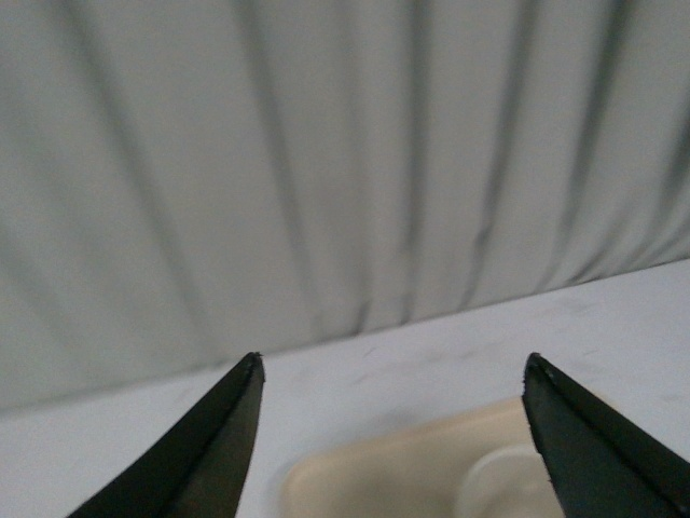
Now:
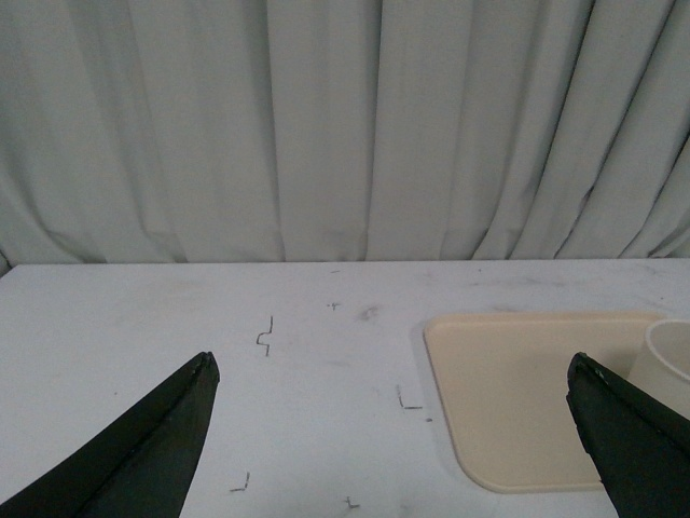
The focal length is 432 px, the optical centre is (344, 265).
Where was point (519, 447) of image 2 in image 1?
out of view
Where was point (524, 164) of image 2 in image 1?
[385, 225]
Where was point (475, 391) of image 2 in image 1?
out of view
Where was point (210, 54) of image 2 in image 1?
out of view
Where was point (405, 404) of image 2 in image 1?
out of view
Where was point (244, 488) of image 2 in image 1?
out of view
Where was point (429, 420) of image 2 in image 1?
out of view
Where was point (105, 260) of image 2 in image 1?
out of view
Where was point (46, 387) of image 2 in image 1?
out of view
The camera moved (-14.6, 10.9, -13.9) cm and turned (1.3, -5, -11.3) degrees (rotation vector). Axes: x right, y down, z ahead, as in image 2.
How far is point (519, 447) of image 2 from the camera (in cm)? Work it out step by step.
Match in image 1: out of view, so can't triangulate
Depth ≈ 36.3 cm
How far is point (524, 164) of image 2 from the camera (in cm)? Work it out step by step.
Match in image 1: (385, 225)
Lens distortion: small
Without the rotation = (385, 225) rotated by (-1.3, 5, 11.3) degrees = (429, 247)
Disparity in x = 429 − 524 = -95 px
Pixels from centre = 429 − 344 = 85 px
Depth = (focal length × move right − pixels from centre × move ahead) ÷ disparity = (432 × (-14.6) − 85 × (-13.9)) ÷ (-95) = (-6307.2 − (-1181.5)) ÷ (-95) = -5125.7 ÷ (-95) = 54.0 cm
